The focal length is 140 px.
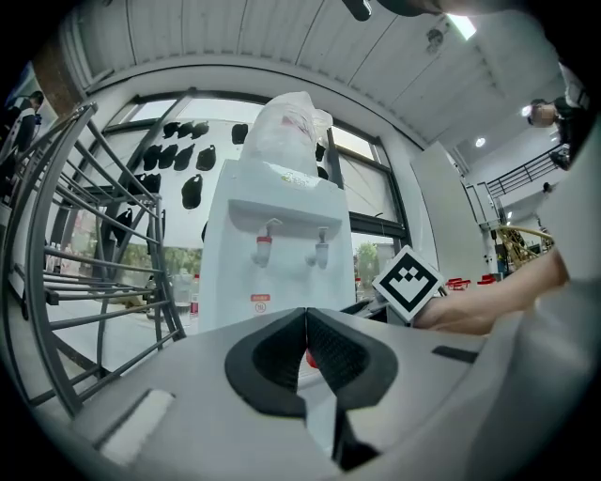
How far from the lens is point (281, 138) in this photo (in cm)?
36.3

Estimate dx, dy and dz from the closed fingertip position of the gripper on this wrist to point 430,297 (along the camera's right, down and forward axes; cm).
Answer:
(13.4, 1.1, 0.9)

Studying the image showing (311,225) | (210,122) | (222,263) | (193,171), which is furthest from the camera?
(210,122)

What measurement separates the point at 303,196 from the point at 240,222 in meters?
0.133

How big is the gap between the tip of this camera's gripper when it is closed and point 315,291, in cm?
18.2

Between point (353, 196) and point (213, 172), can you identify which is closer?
point (213, 172)

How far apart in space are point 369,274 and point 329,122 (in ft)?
3.733

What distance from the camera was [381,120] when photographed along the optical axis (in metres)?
1.474

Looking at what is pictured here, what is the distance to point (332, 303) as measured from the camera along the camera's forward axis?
0.286 metres

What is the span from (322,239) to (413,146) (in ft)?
9.062

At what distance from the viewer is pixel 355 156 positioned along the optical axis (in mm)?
1366

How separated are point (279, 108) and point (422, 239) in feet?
4.872

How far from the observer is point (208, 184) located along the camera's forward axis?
84.1 cm

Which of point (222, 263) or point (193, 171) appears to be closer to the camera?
point (222, 263)

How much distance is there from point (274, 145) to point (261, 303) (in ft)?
1.320

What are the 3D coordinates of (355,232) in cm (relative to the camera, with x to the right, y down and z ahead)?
(45.6, -6.0, 118.1)

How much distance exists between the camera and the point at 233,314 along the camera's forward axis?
0.207m

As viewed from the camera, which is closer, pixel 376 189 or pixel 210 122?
pixel 210 122

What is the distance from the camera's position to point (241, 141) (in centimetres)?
100.7

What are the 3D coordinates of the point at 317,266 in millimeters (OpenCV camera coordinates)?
(33, 58, 298)

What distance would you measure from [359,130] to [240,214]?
7.464 ft

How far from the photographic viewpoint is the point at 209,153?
88.7 centimetres

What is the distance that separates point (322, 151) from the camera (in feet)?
4.108

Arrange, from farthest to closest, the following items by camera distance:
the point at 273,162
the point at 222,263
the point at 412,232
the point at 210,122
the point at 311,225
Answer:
the point at 412,232, the point at 210,122, the point at 273,162, the point at 311,225, the point at 222,263

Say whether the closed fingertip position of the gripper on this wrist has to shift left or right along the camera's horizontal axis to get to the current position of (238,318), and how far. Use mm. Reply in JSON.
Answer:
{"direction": "left", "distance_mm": 115}

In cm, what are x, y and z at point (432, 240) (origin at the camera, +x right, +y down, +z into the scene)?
(122.5, 0.6, 106.5)

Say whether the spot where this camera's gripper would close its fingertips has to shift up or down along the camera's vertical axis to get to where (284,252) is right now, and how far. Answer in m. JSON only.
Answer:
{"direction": "up", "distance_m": 0.028}
